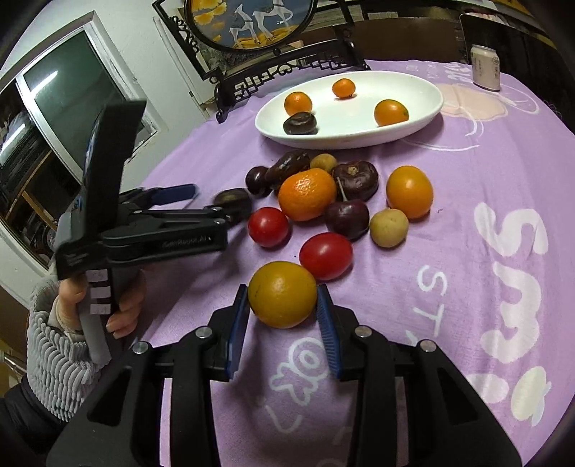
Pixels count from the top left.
> Going by depth from the camera, is the point at column 350, row 153 the nearer one relative to the yellow-orange citrus fruit @ column 282, row 294? Reply YES or NO.
NO.
> How much distance separates the camera from the white oval plate @ column 341, row 143? Round it.
Around 18 cm.
> Judge whether the point at column 280, row 57 lies more than 80 cm away from the camera. Reply YES or NO.
NO.
